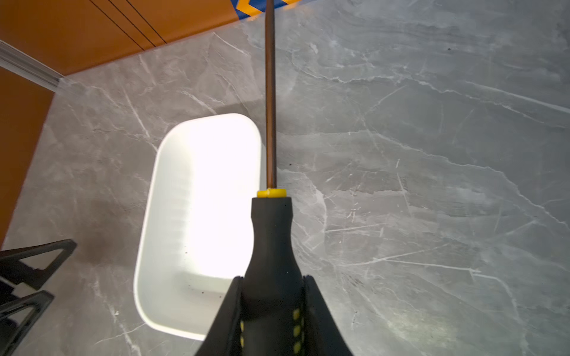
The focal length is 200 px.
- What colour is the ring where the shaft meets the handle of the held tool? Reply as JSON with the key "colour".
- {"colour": "yellow"}
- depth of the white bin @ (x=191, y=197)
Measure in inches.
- Depth: 12.9 inches.
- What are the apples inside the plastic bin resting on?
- There are no apples; the bin is empty.
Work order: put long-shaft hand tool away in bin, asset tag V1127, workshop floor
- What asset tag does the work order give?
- V1127
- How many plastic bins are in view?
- One
